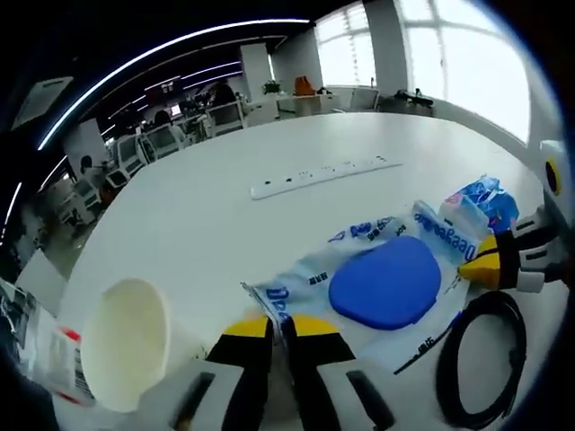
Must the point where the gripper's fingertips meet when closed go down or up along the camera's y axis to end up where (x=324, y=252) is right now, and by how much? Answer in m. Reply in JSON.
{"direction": "up", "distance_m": 0.026}

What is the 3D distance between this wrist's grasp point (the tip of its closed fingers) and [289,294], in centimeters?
2.3

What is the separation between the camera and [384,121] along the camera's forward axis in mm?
611

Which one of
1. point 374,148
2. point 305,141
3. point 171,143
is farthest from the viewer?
point 171,143

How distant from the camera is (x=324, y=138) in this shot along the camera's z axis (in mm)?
463

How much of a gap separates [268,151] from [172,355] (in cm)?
44.6

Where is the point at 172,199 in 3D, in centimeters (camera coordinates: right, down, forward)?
(-23.8, -5.4, 34.2)

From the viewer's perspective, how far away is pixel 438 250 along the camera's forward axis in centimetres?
14.5

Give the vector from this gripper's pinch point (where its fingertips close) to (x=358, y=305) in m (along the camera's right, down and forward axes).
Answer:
(0.057, 0.010, 0.002)

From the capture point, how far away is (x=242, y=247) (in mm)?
208

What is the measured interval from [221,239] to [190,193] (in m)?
0.181

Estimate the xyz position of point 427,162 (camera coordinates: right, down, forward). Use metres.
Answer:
(0.305, -0.138, 0.307)

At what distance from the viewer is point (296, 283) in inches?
6.03

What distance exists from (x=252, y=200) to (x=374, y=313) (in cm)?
22.1

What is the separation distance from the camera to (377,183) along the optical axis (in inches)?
10.42

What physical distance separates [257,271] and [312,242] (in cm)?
6.4

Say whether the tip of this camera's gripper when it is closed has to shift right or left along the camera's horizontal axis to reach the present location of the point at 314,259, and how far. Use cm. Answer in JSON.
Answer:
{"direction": "right", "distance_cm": 2.8}

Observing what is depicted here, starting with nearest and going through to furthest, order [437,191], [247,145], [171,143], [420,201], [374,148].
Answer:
[420,201]
[437,191]
[374,148]
[247,145]
[171,143]

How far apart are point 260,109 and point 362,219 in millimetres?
2496

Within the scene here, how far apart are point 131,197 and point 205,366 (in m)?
0.604

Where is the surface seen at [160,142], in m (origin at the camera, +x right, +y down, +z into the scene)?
(-1.597, -1.061, 1.843)

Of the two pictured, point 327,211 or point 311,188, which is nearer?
point 327,211

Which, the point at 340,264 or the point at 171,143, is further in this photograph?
the point at 171,143

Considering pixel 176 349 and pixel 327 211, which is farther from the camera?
pixel 327 211

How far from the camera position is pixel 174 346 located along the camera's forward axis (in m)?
0.123

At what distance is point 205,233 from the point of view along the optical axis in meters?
0.237

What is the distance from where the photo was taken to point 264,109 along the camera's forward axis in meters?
2.172
